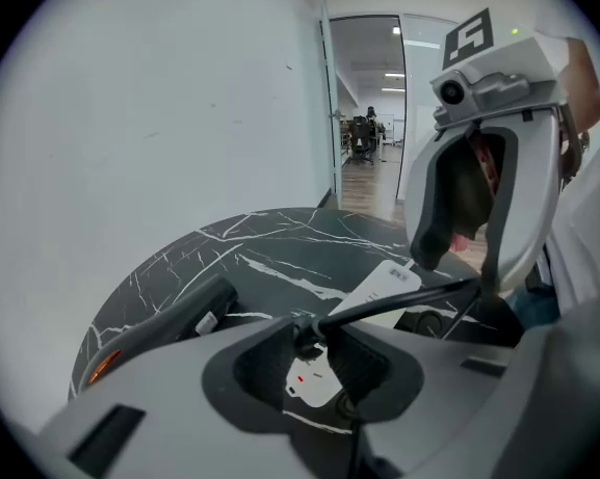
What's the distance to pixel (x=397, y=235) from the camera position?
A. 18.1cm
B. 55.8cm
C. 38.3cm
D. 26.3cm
D. 26.3cm
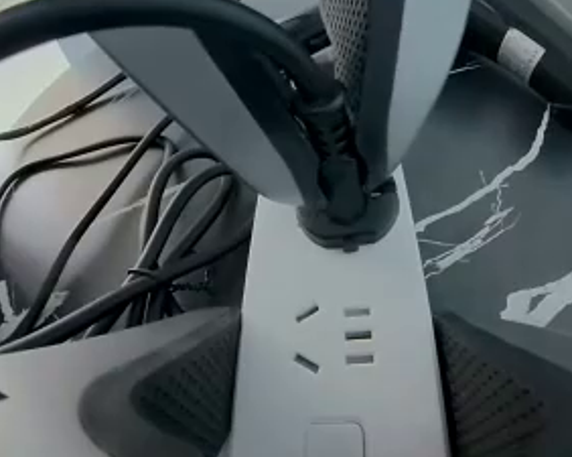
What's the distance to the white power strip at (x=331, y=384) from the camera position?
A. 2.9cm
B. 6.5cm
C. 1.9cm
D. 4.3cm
B. 6.5cm
